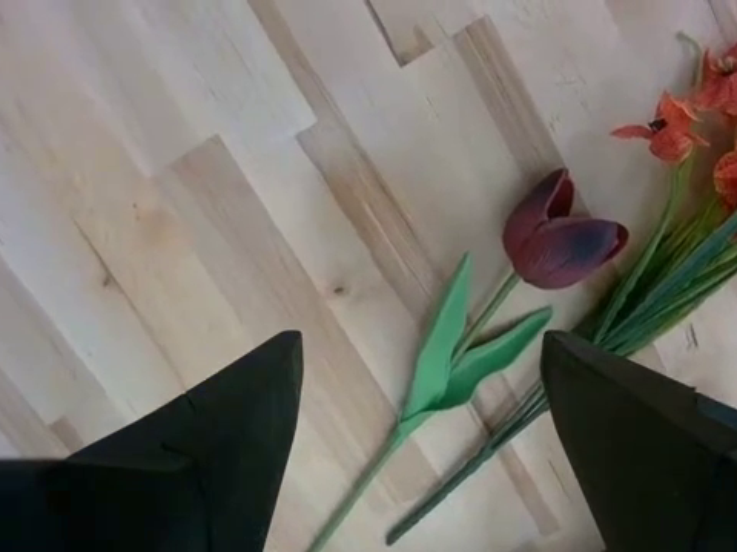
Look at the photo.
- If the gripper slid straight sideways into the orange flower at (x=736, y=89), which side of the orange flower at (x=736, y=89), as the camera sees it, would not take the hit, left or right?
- right
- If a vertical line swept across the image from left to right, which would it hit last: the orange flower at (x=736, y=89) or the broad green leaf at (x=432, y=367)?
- the orange flower
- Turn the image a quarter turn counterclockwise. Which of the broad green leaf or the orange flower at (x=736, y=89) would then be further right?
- the broad green leaf
